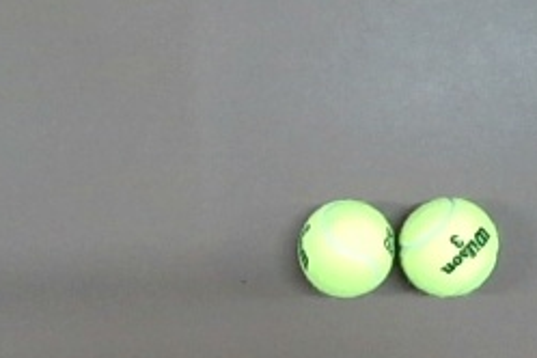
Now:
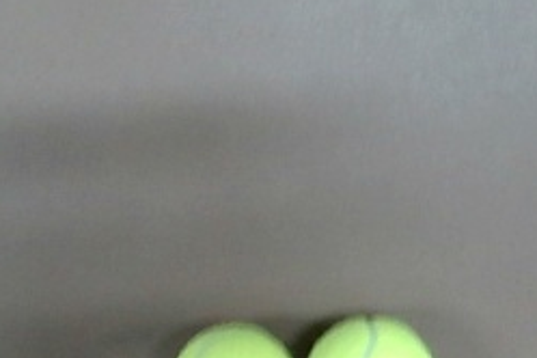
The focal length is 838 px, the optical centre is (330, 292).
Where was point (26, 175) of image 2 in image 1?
[205, 89]
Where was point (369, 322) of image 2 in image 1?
[450, 199]
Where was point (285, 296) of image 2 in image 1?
[386, 187]
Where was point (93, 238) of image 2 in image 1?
[248, 137]
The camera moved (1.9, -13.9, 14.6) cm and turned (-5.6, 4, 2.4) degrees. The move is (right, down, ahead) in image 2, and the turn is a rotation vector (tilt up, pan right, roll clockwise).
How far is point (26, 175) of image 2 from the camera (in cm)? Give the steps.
In image 1: (205, 89)
Lens distortion: small
With the camera's turn undone = (205, 89) rotated by (5.6, -4, -2.4) degrees = (129, 3)
Shift in y = 3 - 175 = -172 px
Pixels from centre = 3 - 292 = -289 px
Depth = (focal length * move down - pixels from centre * move ahead) / shift = (838 * (-13.9) - (-289) * 14.6) / (-172) = (-11648.2 - (-4219.4)) / (-172) = -7428.8 / (-172) = 43.2 cm
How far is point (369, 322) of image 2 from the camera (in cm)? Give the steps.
In image 1: (450, 199)
Lens distortion: small
With the camera's turn undone = (450, 199) rotated by (5.6, -4, -2.4) degrees = (386, 112)
Shift in y = 112 - 322 = -210 px
Pixels from centre = 112 - 292 = -180 px
Depth = (focal length * move down - pixels from centre * move ahead) / shift = (838 * (-13.9) - (-180) * 14.6) / (-210) = (-11648.2 - (-2628)) / (-210) = -9020.2 / (-210) = 43.0 cm
